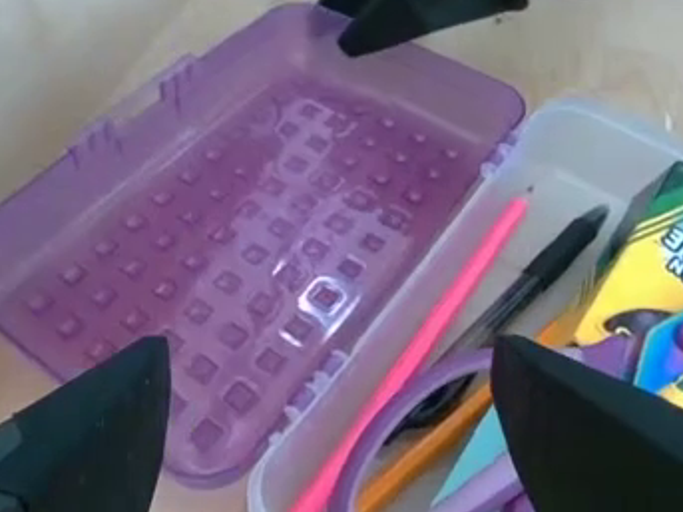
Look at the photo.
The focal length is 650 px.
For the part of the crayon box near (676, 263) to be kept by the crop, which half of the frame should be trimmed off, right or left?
Left

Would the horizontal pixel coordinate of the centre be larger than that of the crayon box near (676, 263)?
No

